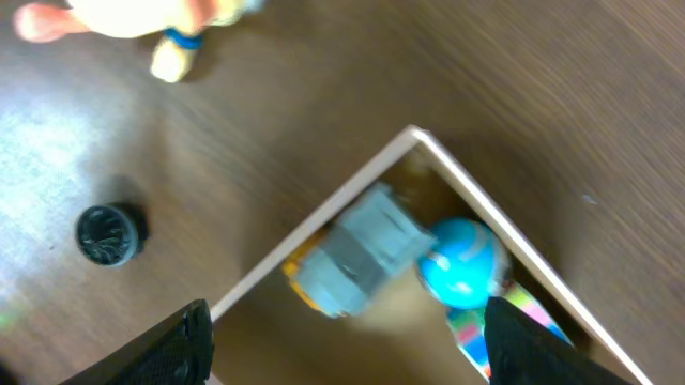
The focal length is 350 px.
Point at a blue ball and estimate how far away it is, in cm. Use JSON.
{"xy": [465, 266], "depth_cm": 21.2}
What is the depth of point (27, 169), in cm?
30.5
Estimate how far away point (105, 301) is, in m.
0.313
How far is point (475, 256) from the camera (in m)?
0.212
